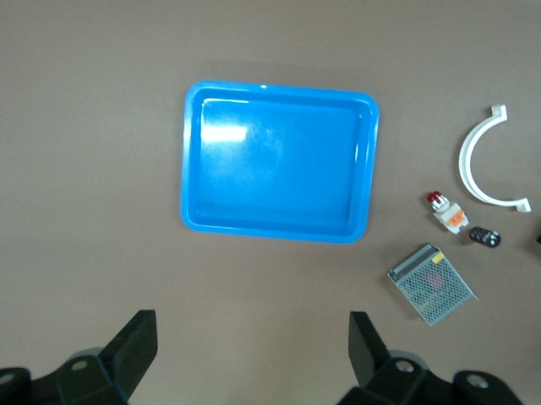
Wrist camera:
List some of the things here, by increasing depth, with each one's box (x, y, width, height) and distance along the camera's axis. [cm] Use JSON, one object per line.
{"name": "white curved handle", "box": [458, 105, 73, 108], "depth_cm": 56.7}
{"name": "metal power supply", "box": [388, 244, 89, 82], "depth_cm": 59.1}
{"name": "blue plastic tray", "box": [180, 82, 199, 161], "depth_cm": 60.1}

